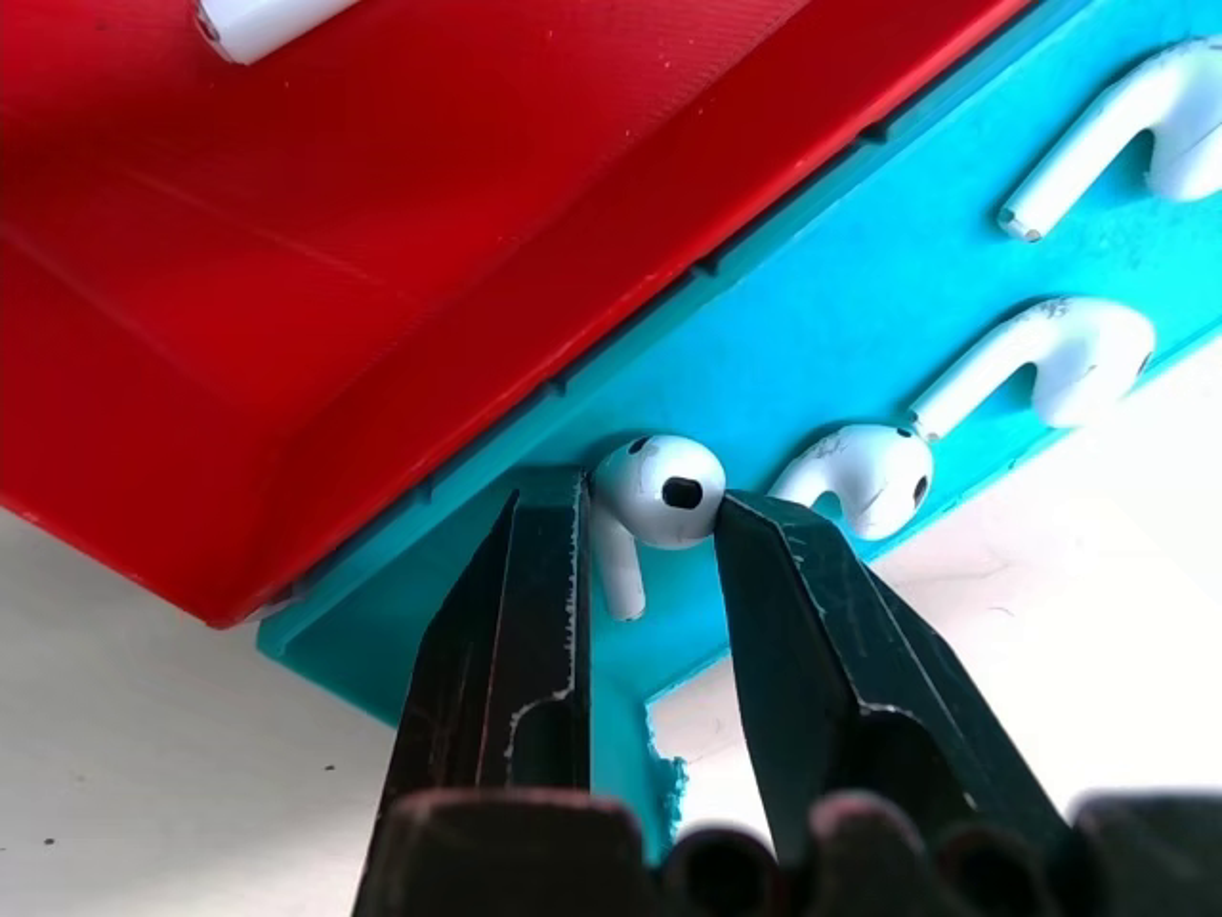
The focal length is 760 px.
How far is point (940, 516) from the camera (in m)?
0.118
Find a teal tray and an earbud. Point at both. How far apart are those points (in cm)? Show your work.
Teal tray: pixel (821, 319), depth ≈ 9.5 cm
Earbud: pixel (875, 467), depth ≈ 10.0 cm
Offset in the image plane ≈ 2.0 cm
Depth offset = 10.0 - 9.5 = 0.5 cm
Distance = √(offset in the image plane² + depth offset²) = √(2.0² + 0.5²) = 2.1 cm
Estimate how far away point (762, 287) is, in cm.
9.1
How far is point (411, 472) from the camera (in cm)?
7.7
